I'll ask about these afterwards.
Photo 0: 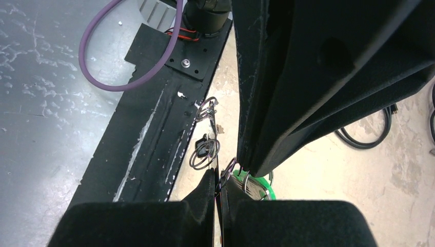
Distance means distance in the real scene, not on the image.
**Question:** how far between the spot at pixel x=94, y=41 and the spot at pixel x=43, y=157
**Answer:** 16.7 centimetres

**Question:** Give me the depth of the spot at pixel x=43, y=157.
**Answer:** 26.7 centimetres

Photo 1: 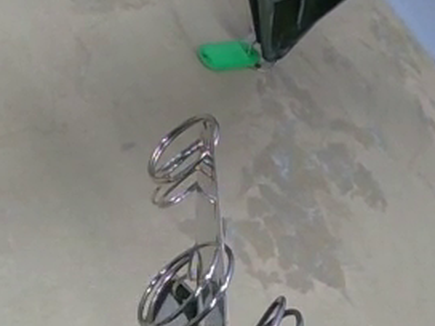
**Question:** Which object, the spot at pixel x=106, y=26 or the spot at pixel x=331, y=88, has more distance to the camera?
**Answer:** the spot at pixel x=331, y=88

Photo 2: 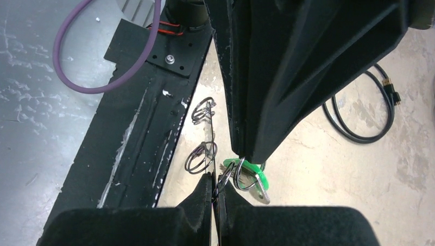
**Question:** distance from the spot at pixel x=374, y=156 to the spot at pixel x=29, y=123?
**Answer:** 53.6 centimetres

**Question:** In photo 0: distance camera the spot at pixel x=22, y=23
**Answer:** 28.4 centimetres

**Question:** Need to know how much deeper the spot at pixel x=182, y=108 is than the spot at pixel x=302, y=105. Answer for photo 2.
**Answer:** 23.4 centimetres

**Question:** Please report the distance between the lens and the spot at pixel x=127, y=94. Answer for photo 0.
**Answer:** 30.9 centimetres

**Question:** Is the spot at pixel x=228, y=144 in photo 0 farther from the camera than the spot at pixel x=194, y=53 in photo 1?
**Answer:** no

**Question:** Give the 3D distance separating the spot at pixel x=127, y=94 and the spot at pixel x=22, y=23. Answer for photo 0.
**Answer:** 15.6 centimetres

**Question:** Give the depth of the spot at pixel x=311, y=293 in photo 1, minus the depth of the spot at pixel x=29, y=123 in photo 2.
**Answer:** 13.9 centimetres

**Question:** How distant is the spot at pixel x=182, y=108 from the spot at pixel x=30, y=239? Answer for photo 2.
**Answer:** 23.1 centimetres

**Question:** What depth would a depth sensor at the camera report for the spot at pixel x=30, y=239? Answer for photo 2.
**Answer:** 25.4 centimetres

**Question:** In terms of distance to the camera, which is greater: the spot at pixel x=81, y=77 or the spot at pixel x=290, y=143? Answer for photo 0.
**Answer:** the spot at pixel x=81, y=77

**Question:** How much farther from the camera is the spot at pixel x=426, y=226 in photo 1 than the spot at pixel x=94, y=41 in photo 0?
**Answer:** 19.5 centimetres

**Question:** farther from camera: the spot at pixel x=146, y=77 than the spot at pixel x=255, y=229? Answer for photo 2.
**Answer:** yes

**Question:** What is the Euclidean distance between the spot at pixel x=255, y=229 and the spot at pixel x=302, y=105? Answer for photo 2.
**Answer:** 8.3 centimetres

